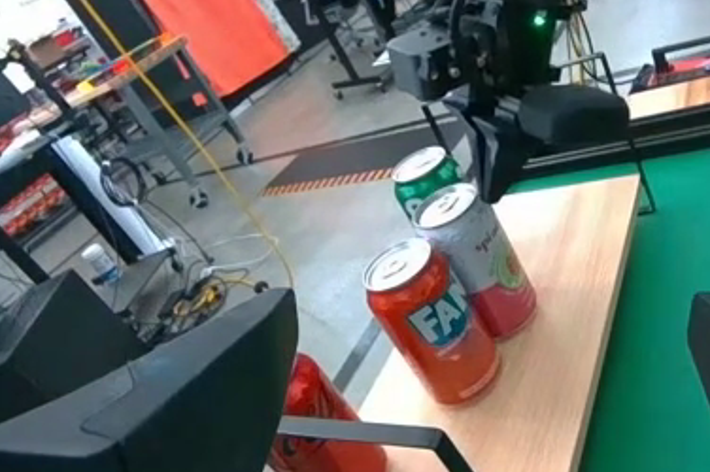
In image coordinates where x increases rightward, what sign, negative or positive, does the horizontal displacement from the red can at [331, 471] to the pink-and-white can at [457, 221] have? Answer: positive
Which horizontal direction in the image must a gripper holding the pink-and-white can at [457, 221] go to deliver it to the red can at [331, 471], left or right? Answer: left
